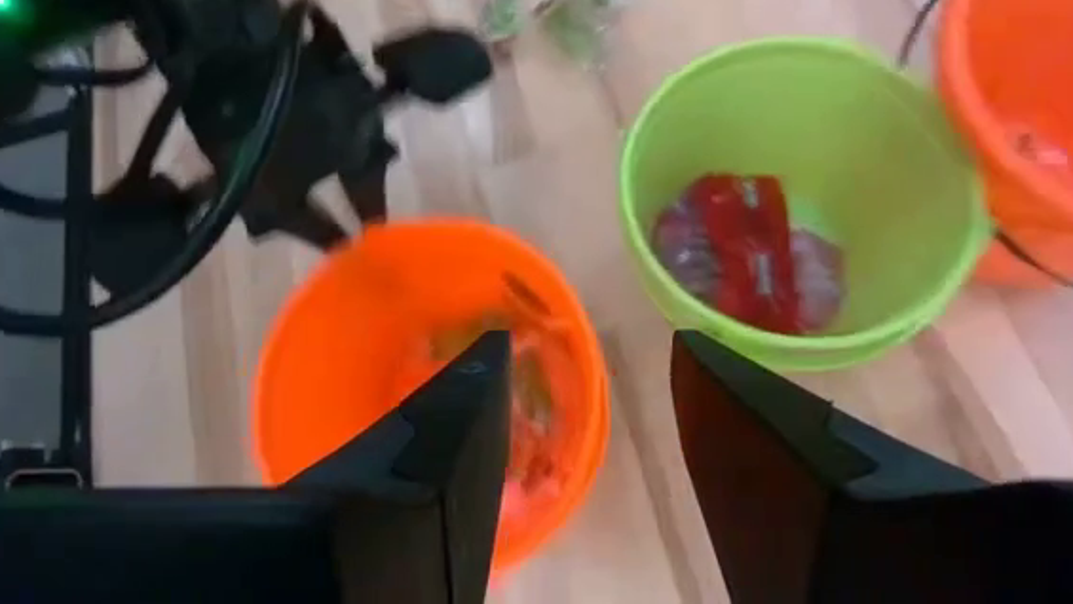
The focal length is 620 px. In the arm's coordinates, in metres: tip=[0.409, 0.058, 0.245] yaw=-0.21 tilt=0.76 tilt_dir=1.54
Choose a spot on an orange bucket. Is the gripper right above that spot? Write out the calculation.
Orange bucket: pixel (426, 274)
Going straight down, the gripper lands at: (644, 466)
Offset right in the image ≈ -0.105 m
Offset up in the image ≈ 0.091 m
Image right, in the arm's axes = (cos(yaw), sin(yaw)) = (cos(-0.21), sin(-0.21)) = (0.978, -0.208)
Image up, in the arm's axes = (-sin(yaw), cos(yaw)) = (0.208, 0.978)
Move = offset right · image right + offset up · image up = -0.105 · (0.978, -0.208) + 0.091 · (0.208, 0.978) = (-0.084, 0.111) m
New position = tip + move = (0.409, 0.058) + (-0.084, 0.111) = (0.325, 0.169) m
Length of the move = √((-0.084)² + 0.111²) = 0.139 m
Lined up (within 0.02 m)? 0.139 ≥ 0.02, so no
